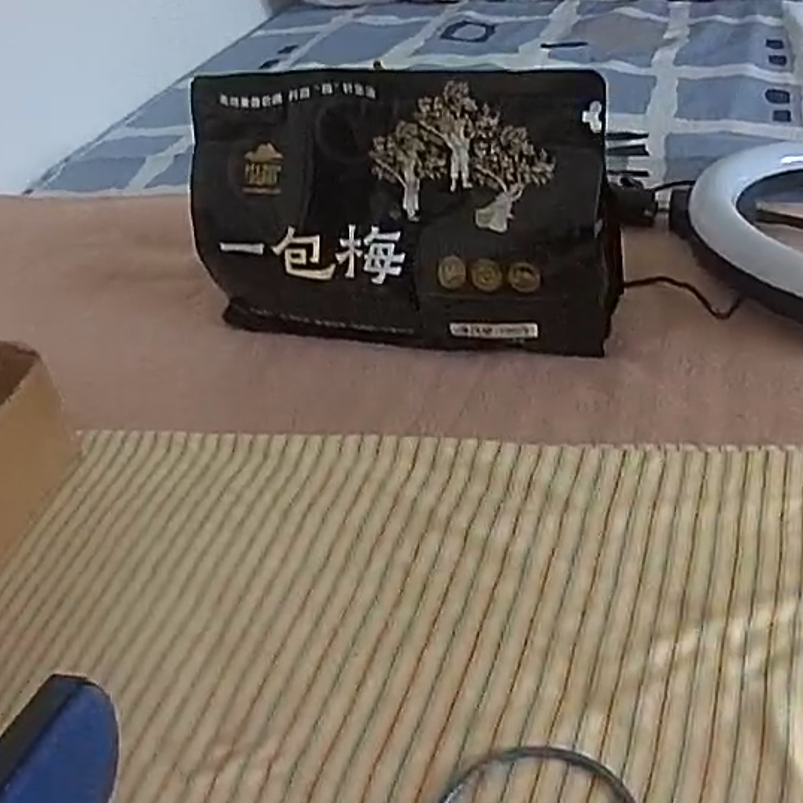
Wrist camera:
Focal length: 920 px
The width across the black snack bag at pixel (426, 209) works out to 0.146 meters.
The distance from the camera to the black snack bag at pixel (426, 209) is 0.465 meters.
